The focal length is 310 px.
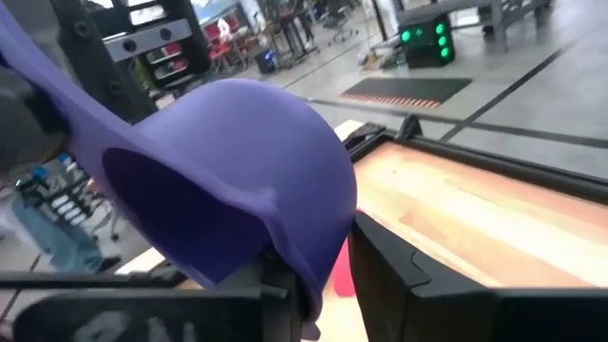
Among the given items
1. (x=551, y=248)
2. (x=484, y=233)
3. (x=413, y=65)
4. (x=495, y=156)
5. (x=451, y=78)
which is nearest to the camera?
(x=551, y=248)

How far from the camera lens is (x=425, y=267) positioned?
0.210 feet

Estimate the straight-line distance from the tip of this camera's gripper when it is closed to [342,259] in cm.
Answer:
30.8

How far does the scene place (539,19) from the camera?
3.261 m

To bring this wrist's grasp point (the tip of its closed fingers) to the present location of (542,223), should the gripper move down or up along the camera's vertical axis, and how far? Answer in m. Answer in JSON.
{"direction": "down", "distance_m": 0.042}

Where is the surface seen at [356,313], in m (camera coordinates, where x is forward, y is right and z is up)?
(0.347, 0.061, -0.163)

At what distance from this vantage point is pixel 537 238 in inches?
13.08

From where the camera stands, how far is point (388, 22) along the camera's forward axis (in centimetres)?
430.8

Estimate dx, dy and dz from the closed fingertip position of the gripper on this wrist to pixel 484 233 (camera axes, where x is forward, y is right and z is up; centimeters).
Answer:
(25.6, 20.6, -5.7)

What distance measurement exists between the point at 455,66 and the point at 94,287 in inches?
138.25

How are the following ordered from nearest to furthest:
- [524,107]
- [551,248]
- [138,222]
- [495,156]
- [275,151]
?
[275,151] < [138,222] < [551,248] < [495,156] < [524,107]

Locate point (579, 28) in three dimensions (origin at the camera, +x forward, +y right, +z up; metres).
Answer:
(2.716, 2.444, 1.239)

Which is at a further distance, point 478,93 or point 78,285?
point 478,93

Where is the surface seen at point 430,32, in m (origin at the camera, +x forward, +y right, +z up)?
(3.282, 1.372, 1.458)

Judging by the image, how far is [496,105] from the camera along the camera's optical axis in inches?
89.03

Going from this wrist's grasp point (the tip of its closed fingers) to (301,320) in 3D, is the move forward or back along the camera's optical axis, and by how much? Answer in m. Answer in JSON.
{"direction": "back", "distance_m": 0.039}

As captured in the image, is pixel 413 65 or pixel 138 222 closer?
pixel 138 222

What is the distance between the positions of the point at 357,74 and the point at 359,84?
0.803ft

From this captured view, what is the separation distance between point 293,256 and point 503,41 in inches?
151.84

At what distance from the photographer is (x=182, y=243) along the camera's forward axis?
4.74 inches

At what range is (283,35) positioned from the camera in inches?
189.81

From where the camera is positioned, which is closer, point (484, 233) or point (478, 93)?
point (484, 233)

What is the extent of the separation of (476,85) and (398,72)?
1.236m

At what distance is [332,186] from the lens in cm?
8.8

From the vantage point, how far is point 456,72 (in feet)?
9.961

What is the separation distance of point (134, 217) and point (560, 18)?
4217mm

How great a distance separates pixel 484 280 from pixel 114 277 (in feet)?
1.700
